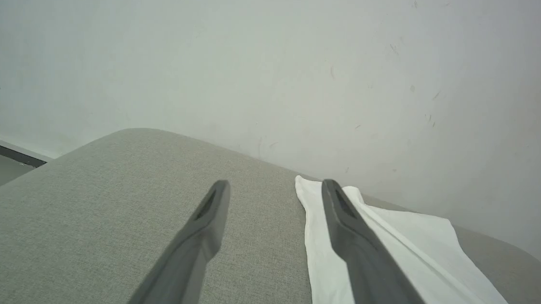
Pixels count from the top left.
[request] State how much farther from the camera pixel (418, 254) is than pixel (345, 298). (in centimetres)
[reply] 9.3
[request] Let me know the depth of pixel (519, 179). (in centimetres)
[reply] 59.4
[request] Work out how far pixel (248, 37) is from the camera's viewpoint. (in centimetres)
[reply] 56.7
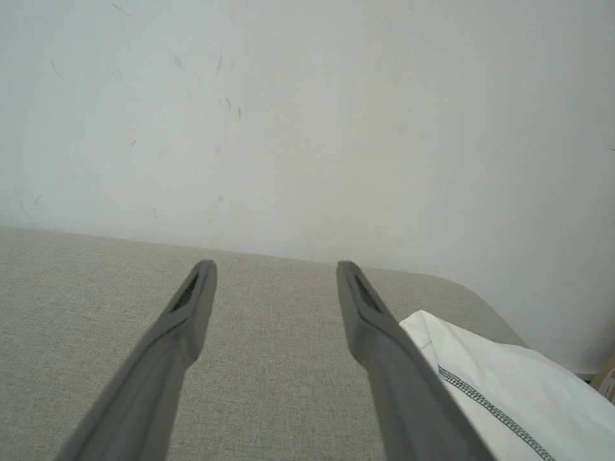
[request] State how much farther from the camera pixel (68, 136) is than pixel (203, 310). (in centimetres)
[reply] 40.8
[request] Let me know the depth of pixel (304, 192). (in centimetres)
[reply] 56.1
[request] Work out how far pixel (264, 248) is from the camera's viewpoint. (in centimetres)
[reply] 60.8
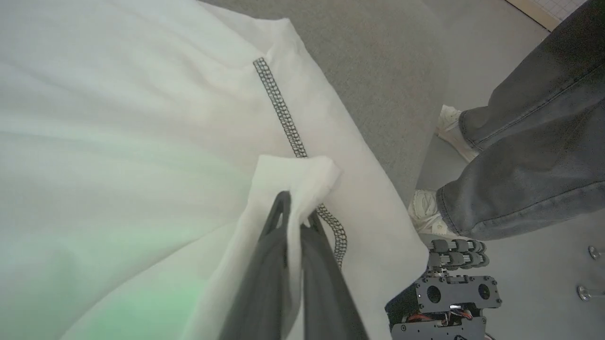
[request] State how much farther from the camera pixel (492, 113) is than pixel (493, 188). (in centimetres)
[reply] 27.9
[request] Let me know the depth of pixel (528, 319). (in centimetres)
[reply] 67.6
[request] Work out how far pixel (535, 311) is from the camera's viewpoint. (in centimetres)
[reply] 68.9
